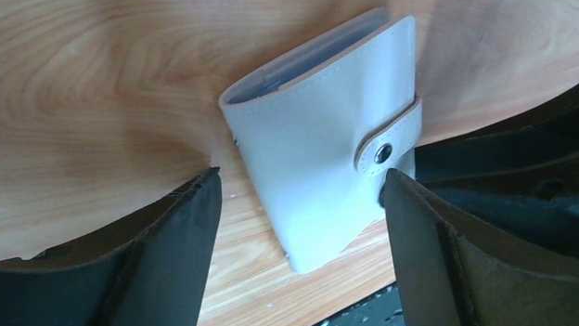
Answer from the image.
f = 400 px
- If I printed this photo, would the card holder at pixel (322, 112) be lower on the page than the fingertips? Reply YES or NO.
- NO
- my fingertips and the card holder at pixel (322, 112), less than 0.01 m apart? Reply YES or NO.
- NO
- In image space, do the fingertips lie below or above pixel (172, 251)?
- above
